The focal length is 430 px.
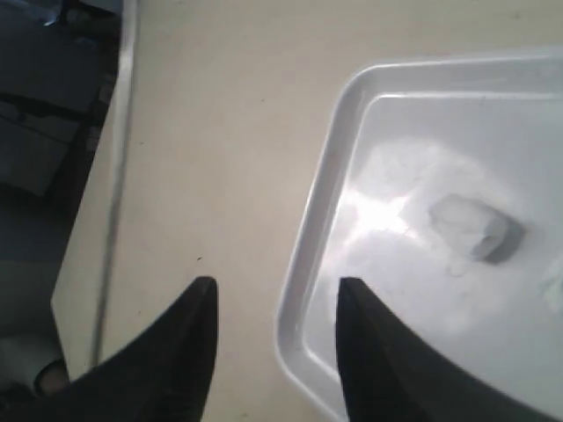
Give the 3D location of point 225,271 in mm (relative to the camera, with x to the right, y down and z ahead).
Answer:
(-44, 63, 346)

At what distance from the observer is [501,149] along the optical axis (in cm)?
18.5

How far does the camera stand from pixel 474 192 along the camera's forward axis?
19.1 centimetres

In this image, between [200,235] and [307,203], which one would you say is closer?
[307,203]

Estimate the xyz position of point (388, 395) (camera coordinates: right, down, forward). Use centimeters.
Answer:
(1.8, 3.4, 7.4)

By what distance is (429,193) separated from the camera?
20.9cm

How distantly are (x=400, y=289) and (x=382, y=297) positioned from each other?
0.48 inches

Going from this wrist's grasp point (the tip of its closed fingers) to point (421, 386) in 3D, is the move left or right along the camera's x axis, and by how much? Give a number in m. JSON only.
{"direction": "right", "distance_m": 0.023}

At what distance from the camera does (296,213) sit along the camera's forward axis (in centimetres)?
29.0

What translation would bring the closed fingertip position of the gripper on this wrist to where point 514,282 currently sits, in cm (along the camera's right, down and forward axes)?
(9.1, 0.3, 5.0)

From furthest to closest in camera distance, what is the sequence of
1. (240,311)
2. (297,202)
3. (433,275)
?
(240,311)
(297,202)
(433,275)

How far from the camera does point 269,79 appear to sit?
0.355 metres

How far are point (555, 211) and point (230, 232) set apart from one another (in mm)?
238

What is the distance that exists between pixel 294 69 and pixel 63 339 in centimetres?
58.1

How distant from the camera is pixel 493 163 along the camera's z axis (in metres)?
0.186

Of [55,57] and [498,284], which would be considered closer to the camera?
[498,284]

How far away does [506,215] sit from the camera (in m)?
0.178

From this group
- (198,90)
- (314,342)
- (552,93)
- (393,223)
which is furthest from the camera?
(198,90)

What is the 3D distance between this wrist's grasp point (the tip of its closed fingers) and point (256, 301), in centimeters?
19.2

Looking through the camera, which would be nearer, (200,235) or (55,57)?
(200,235)

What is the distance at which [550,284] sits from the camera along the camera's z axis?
160 mm

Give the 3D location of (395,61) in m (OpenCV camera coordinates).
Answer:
(0.062, -0.072, 0.237)

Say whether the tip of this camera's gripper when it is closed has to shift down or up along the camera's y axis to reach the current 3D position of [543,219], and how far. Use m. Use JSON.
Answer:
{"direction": "up", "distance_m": 0.022}

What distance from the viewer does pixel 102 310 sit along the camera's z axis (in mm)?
557

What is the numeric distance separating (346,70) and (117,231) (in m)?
0.416

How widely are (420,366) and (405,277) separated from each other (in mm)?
139

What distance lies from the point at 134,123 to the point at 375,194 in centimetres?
47.4
